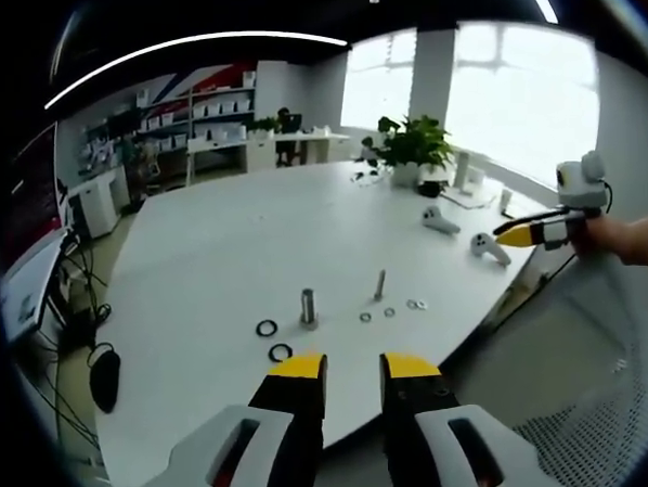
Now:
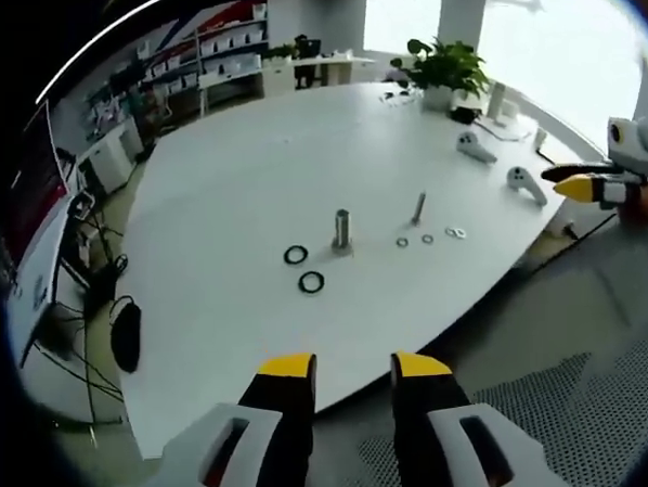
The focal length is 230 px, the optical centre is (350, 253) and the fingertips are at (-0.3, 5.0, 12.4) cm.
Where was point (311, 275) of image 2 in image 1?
[281, 347]
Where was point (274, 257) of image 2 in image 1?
[246, 329]
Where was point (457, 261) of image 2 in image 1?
[418, 330]
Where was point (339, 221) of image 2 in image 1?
[305, 299]
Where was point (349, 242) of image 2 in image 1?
[315, 318]
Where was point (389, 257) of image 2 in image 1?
[353, 330]
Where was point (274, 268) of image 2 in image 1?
[246, 339]
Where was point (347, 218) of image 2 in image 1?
[312, 296]
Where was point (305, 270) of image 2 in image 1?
[275, 342]
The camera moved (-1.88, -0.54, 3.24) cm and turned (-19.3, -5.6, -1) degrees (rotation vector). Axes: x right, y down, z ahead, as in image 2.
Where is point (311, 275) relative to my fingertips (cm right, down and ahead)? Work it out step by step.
In image 1: (281, 347)
Lens distortion: too large to triangulate
Estimated depth ≈ 30.9 cm
Right of the camera = (x - centre x) · depth / focal length = (311 - 350) · 30.9 / 230 = -5.2 cm
Down from the camera = (y - centre y) · depth / focal length = (275 - 253) · 30.9 / 230 = 3.0 cm
Offset = (right, down, depth) - fingertips = (-5.2, 3.0, 30.9) - (-0.3, 5.0, 12.4) = (-4.9, -2.0, 18.5) cm
Is that point where the fingertips would close? no
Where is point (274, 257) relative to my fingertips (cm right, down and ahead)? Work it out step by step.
In image 1: (246, 329)
Lens distortion: too large to triangulate
Estimated depth ≈ 32.5 cm
Right of the camera ≈ -11.1 cm
Down from the camera ≈ 0.7 cm
Offset = (right, down, depth) - fingertips = (-11.1, 0.7, 32.5) - (-0.3, 5.0, 12.4) = (-10.8, -4.3, 20.1) cm
Is that point where the fingertips would close? no
